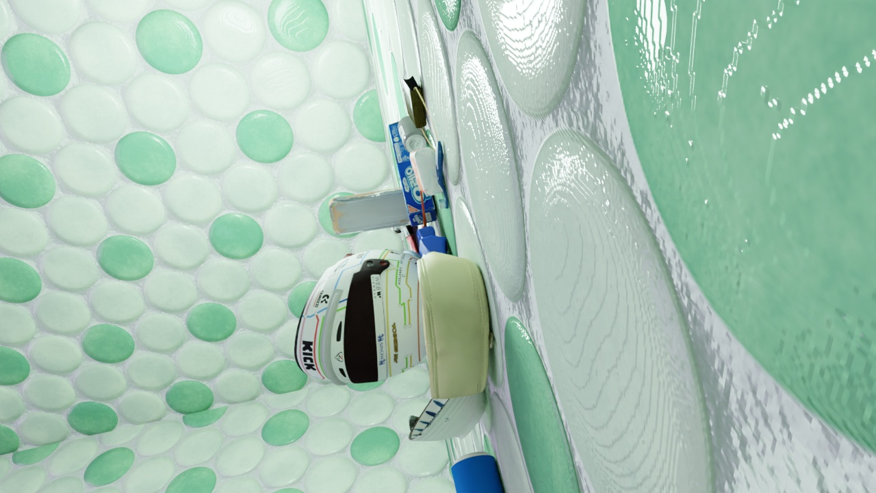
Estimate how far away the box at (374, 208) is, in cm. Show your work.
Endpoints: (330, 216), (406, 206)
Actual size ≈ 16.7 cm
Size in the image = √((406 - 330)² + (216 - 206)²) = 77 px
Focal length ≈ 630 px
Distance = focal length · actual size / size in the image = 630 · 16.7 / 77 = 136.6 cm
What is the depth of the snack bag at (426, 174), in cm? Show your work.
Endpoints: (421, 148), (434, 195)
Actual size ≈ 8.3 cm
Size in the image = √((434 - 421)² + (195 - 148)²) = 49 px
Distance = focal length · actual size / size in the image = 630 · 8.3 / 49 = 106.7 cm
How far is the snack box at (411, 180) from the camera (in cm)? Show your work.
Endpoints: (395, 122), (423, 223)
Actual size ≈ 21.6 cm
Size in the image = √((423 - 395)² + (223 - 122)²) = 105 px
Distance = focal length · actual size / size in the image = 630 · 21.6 / 105 = 129.6 cm
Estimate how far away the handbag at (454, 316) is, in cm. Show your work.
Endpoints: (450, 254), (463, 397)
Actual size ≈ 20.5 cm
Size in the image = √((463 - 450)² + (397 - 254)²) = 144 px
Distance = focal length · actual size / size in the image = 630 · 20.5 / 144 = 89.7 cm
